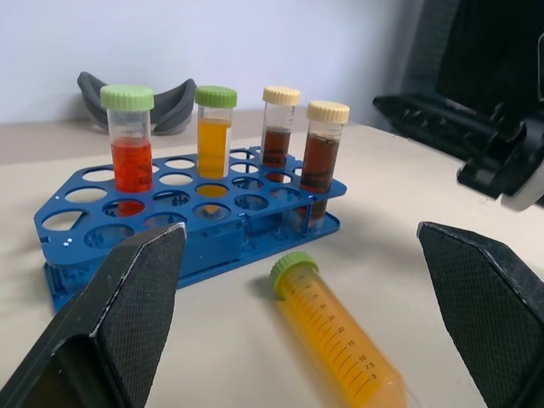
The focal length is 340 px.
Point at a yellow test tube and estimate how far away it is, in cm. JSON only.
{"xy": [363, 377], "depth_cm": 16.2}
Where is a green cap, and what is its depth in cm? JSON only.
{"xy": [125, 98], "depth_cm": 22.9}
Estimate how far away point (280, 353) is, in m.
0.195
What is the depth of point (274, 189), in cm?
30.1
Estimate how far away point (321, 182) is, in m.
0.297
